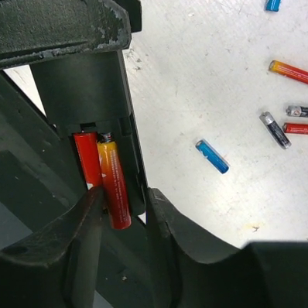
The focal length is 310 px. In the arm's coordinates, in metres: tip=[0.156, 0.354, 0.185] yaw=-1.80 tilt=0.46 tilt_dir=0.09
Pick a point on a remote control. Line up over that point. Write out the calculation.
Remote control: pixel (93, 93)
Going straight down, the gripper lands at: (123, 191)
Gap right in the picture ≈ -0.011 m
Gap up in the picture ≈ 0.050 m
Picture right, in the arm's axes = (cos(yaw), sin(yaw)) = (cos(-1.80), sin(-1.80)) = (-0.227, -0.974)
Picture up, in the arm's axes = (-sin(yaw), cos(yaw)) = (0.974, -0.227)
Move = gap right × picture right + gap up × picture up = -0.011 × (-0.227, -0.974) + 0.050 × (0.974, -0.227) = (0.051, -0.001) m
Target = tip + move = (0.156, 0.354) + (0.051, -0.001) = (0.207, 0.353) m
Distance to move = √(0.051² + (-0.001)²) = 0.051 m
Lined up before moving (within 0.02 m)? 0.051 ≥ 0.02, so no
